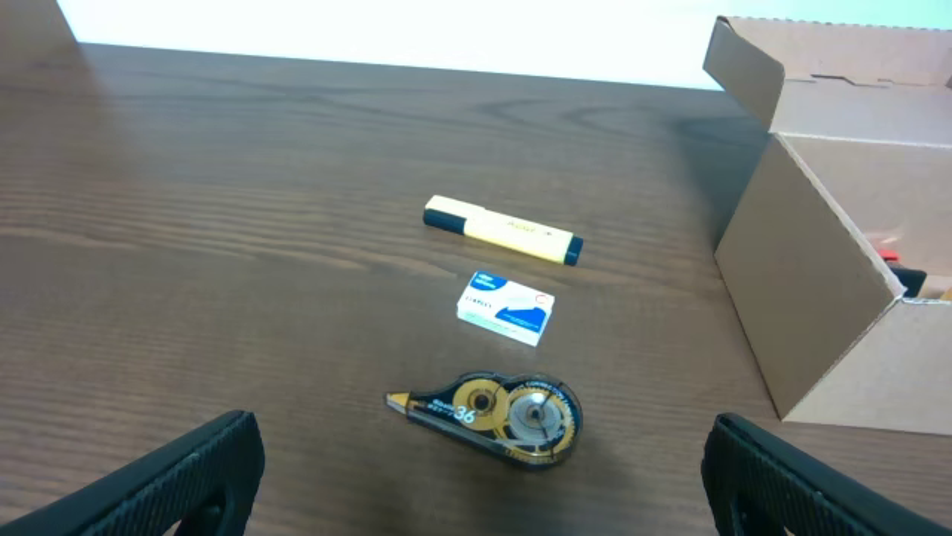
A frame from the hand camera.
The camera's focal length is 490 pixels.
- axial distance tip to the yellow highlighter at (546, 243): 23.9 centimeters.
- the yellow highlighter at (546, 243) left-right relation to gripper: Right.
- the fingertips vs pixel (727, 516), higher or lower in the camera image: Higher.
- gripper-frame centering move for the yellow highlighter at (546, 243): Right 4.6 centimeters / down 6.0 centimeters.
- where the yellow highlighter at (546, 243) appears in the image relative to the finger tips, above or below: Above.
